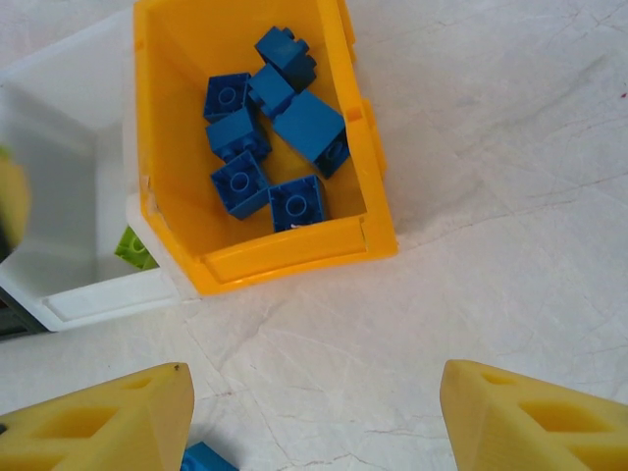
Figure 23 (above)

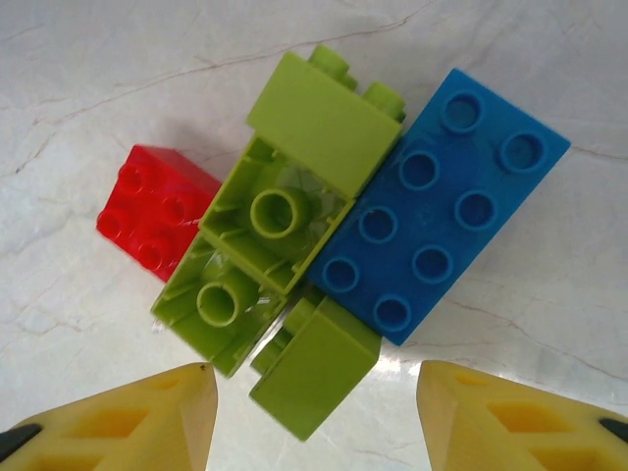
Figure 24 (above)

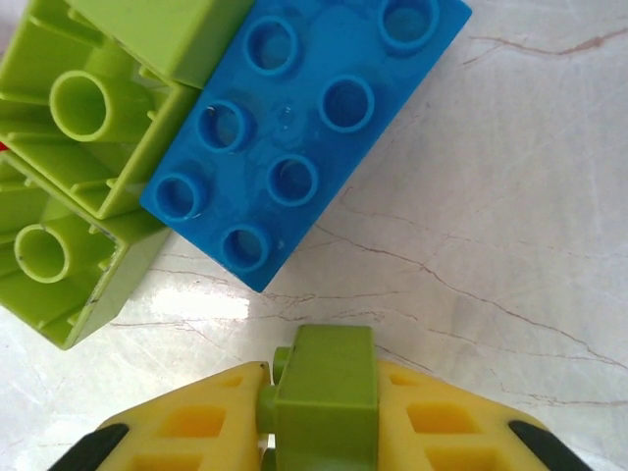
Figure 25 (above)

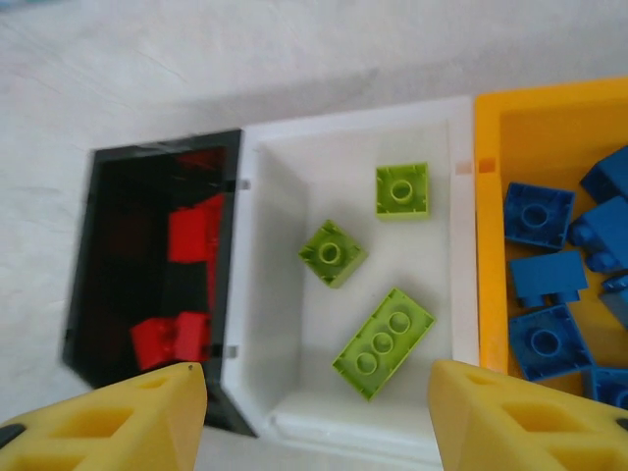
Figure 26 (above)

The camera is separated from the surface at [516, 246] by 8.6 inches.
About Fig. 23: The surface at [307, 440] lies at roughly 8.8 inches from the camera.
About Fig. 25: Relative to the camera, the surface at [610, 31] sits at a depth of 3.0 inches.
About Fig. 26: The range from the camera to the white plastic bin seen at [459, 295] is 6.4 inches.
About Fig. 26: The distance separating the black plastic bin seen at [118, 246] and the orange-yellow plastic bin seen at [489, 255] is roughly 9.4 inches.
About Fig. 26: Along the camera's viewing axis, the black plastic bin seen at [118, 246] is 10.7 inches out.
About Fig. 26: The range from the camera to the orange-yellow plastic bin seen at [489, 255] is 6.3 inches.
